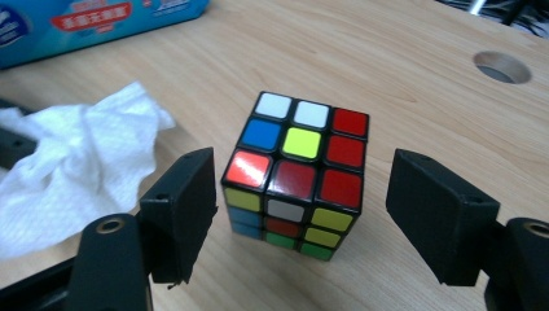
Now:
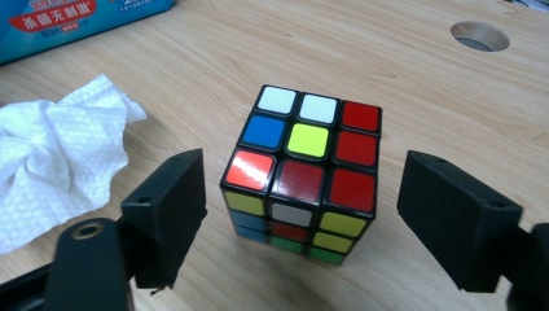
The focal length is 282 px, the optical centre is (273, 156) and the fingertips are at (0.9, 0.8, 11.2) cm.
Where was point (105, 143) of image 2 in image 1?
[137, 149]
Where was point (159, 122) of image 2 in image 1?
[186, 130]
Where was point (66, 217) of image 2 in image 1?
[96, 217]
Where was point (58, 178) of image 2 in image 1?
[90, 179]
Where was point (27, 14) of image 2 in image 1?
[68, 15]
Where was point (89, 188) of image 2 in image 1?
[117, 191]
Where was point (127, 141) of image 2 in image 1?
[157, 149]
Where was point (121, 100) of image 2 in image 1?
[152, 108]
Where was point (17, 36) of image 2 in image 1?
[55, 35]
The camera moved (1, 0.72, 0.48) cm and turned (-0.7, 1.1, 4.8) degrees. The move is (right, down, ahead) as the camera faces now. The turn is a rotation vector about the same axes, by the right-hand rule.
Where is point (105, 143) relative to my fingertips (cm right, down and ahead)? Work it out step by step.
Match in image 1: (137, 149)
Lens distortion: small
Without the rotation = (137, 149) rotated by (0.7, -1.1, -4.8) degrees = (130, 157)
Parallax in x = 130 − 105 = 25 px
Pixels from centre = 130 − 273 = -143 px
Depth = (focal length × move right − pixels from centre × move ahead) ÷ parallax = (282 × 1 − (-143) × 0.48) ÷ 25 = (282 − (-68.64)) ÷ 25 = 350.64 ÷ 25 = 14.0 cm
Right of the camera = (x − centre x) × depth ÷ focal length = (105 − 273) × 14.0 ÷ 282 = -8.3 cm
Down from the camera = (y − centre y) × depth ÷ focal length = (143 − 156) × 14.0 ÷ 282 = -0.6 cm
From the fingertips = (right, down, depth) − fingertips = (-8.3, -0.6, 14.0) − (0.9, 0.8, 11.2) = (-9.2, -1.4, 2.8) cm
Would closing now pinch that exact spot? no
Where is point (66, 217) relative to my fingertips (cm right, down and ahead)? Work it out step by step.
Match in image 1: (96, 217)
Lens distortion: small
Without the rotation = (96, 217) rotated by (0.7, -1.1, -4.8) degrees = (95, 229)
Parallax in x = 95 − 66 = 29 px
Pixels from centre = 95 − 273 = -178 px
Depth = (focal length × move right − pixels from centre × move ahead) ÷ parallax = (282 × 1 − (-178) × 0.48) ÷ 29 = (282 − (-85.44)) ÷ 29 = 367.44 ÷ 29 = 12.7 cm
Right of the camera = (x − centre x) × depth ÷ focal length = (66 − 273) × 12.7 ÷ 282 = -9.3 cm
Down from the camera = (y − centre y) × depth ÷ focal length = (217 − 156) × 12.7 ÷ 282 = 2.7 cm
From the fingertips = (right, down, depth) − fingertips = (-9.3, 2.7, 12.7) − (0.9, 0.8, 11.2) = (-10.2, 1.9, 1.5) cm
Would closing now pinch that exact spot? no
